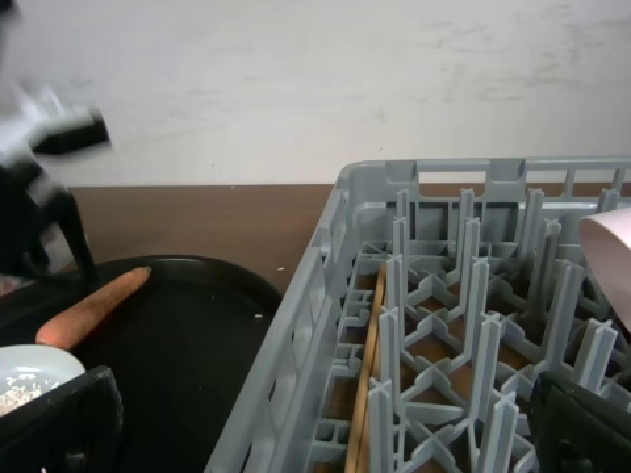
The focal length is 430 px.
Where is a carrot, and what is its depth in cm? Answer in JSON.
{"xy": [66, 329], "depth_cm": 35.9}
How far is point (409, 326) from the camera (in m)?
0.340
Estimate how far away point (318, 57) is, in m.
0.560
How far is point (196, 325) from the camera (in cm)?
38.3
